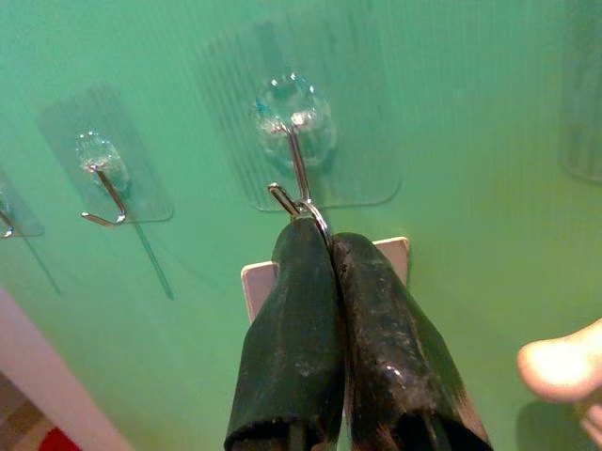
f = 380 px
The real-world distance between the point at (387, 148) and the point at (97, 271) is approximately 16.7 centimeters.
From the lens, the point at (182, 401) is about 24.8 centimeters away.
Straight-line distance, the point at (190, 142) to the point at (182, 401): 19.1 centimeters.
The range from the camera to the point at (365, 206) is 12.1 centimeters.
Of the point at (190, 142) and the point at (97, 271), the camera is closer to the point at (190, 142).
In camera coordinates, the point at (295, 262) has a depth of 7.7 centimeters.
In camera coordinates, the point at (116, 27) has a depth of 11.6 centimeters.
From where the picture was taken, the point at (387, 148) is about 11.0 centimeters away.
